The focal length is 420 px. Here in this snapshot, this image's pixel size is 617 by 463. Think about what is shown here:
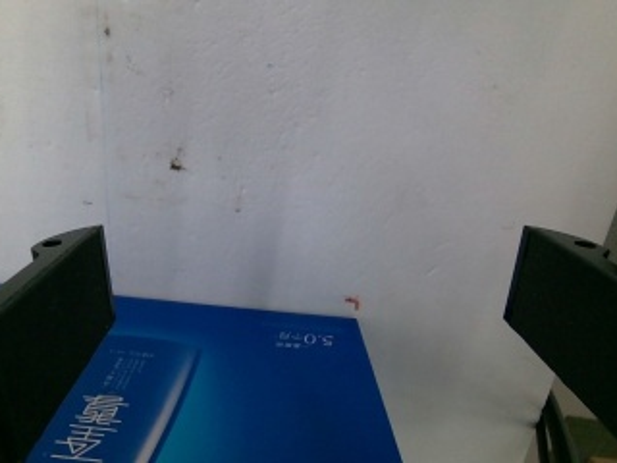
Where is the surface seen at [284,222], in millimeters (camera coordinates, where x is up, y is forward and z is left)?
(5, 247, 15)

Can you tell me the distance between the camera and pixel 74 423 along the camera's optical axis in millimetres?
157

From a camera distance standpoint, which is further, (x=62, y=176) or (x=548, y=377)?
(x=548, y=377)

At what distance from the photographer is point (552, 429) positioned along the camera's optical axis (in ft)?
0.99

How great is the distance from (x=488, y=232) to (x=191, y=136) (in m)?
0.18

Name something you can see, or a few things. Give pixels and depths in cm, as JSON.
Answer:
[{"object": "box", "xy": [249, 384], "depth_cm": 19.5}]

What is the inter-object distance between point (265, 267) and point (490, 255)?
13.8 cm

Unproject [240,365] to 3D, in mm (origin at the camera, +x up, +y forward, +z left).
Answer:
(-67, 207, 35)

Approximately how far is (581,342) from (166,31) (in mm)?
215

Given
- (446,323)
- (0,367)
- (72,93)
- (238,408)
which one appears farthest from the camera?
(446,323)

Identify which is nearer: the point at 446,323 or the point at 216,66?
the point at 216,66

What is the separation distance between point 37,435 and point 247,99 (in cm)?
18.9

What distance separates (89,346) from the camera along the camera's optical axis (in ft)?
0.28

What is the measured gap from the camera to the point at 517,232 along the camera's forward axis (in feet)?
0.86

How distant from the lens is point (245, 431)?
168 millimetres

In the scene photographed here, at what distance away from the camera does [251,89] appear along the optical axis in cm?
22.2

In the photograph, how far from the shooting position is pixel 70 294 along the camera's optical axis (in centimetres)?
7.8

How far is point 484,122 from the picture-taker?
23.8 cm
